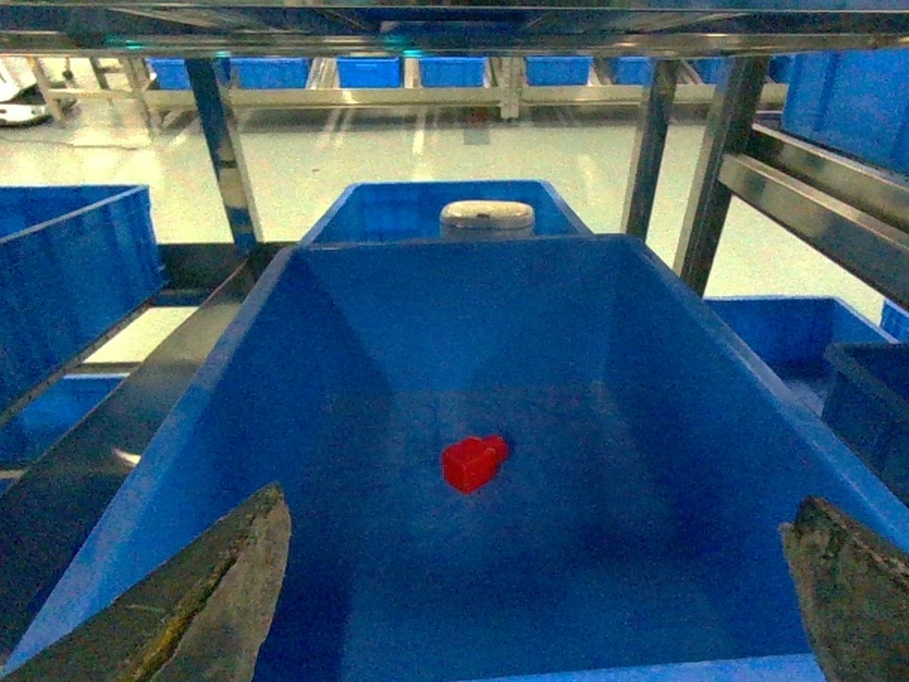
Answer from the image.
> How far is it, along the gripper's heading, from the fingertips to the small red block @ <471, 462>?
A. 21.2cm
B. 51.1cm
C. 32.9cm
C.
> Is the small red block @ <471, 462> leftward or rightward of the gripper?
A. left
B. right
A.
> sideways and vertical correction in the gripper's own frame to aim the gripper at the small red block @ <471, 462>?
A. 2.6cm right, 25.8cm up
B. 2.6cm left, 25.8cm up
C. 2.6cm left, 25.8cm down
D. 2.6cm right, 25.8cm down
C.
